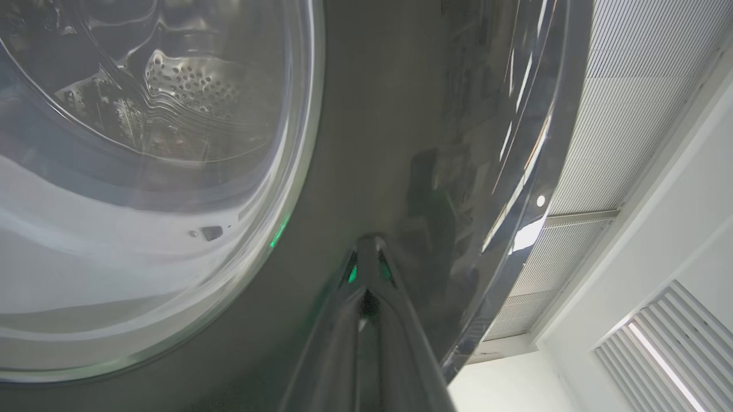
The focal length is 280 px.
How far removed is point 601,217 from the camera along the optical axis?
69.48 inches

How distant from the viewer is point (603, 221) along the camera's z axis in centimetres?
176.1

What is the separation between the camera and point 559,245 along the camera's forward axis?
6.081ft

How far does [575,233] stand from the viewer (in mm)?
1806

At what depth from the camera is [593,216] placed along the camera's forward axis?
1758mm
